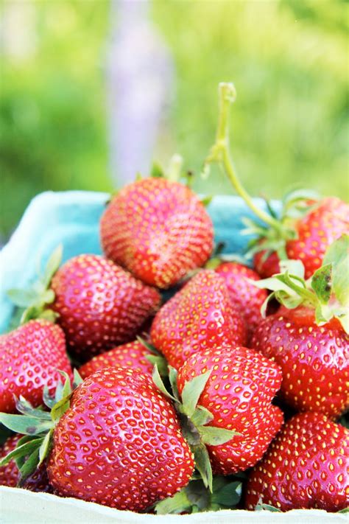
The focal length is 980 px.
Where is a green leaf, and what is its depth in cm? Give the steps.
Position in the image: (194, 392)
Edges: (184, 412), (210, 369)
Size in the image = sqrt((210 - 184)^2 + (412 - 369)^2) = 50 px
Real size ≈ 1.2 cm
Distance = focal length * real size / size in the image = 980 * 1.2 / 50 = 23.5 cm
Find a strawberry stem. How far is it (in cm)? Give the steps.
Position in the image: (226, 157)
Edges: (220, 83), (280, 233)
Size in the image = sqrt((280 - 220)^2 + (233 - 83)^2) = 162 px
Real size ≈ 5.1 cm
Distance = focal length * real size / size in the image = 980 * 5.1 / 162 = 30.9 cm
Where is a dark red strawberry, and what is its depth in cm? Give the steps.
Position in the image: (236, 403)
Edges: (226, 346), (249, 466)
Size in the image = sqrt((249 - 226)^2 + (466 - 346)^2) = 122 px
Real size ≈ 3.1 cm
Distance = focal length * real size / size in the image = 980 * 3.1 / 122 = 24.9 cm
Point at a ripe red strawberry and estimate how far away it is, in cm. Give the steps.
Position in the image: (118, 443)
Edges: (77, 388), (163, 497)
Size in the image = sqrt((163 - 77)^2 + (497 - 388)^2) = 139 px
Real size ≈ 3.3 cm
Distance = focal length * real size / size in the image = 980 * 3.3 / 139 = 23.3 cm
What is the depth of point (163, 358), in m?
0.277
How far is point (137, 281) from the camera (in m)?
0.306
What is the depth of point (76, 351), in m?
0.305
